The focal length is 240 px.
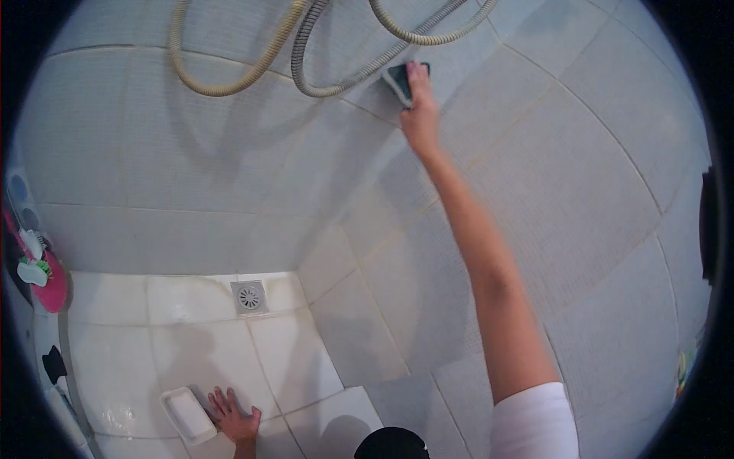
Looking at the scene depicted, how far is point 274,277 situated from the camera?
745mm

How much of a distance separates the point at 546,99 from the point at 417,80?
9.40 inches

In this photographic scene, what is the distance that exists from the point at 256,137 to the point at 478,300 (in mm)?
388

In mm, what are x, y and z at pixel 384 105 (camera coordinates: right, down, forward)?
(44, -218, 385)

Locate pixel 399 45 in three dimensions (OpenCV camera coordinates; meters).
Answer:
(0.058, -0.273, 0.274)

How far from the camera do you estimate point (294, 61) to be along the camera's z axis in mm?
209

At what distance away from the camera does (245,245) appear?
1.844 ft

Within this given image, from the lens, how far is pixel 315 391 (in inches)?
21.88

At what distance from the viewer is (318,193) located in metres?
0.522

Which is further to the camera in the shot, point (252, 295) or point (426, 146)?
point (252, 295)

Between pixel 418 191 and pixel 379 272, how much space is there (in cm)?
20.5

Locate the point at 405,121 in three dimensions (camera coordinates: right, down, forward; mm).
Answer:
(69, -162, 333)

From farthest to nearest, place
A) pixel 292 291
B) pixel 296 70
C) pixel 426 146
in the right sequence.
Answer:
pixel 292 291 → pixel 426 146 → pixel 296 70

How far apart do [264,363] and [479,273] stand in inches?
23.33

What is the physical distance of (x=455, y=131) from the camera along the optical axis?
0.399 metres

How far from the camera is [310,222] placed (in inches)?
24.30

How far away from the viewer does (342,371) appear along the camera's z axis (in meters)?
0.626

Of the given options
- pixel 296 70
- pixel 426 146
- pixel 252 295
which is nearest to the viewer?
pixel 296 70

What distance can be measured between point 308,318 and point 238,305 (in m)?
0.236

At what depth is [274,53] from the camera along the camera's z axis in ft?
0.582

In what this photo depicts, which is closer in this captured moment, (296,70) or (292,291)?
(296,70)

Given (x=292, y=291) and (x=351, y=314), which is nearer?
(x=351, y=314)

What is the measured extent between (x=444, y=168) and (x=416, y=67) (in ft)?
0.582
